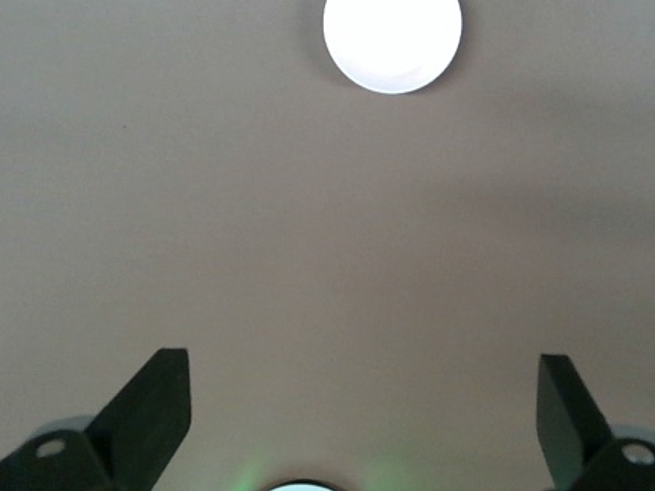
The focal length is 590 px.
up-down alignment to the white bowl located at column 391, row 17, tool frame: Up 16cm
